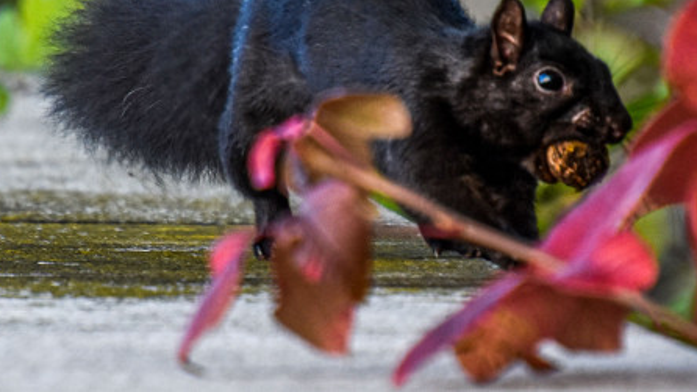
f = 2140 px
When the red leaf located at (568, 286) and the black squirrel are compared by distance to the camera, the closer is the red leaf.
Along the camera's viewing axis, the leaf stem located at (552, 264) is 0.66 m out.
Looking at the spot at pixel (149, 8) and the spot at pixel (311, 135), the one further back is the spot at pixel (149, 8).
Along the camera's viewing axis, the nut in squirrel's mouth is 0.99 m out.
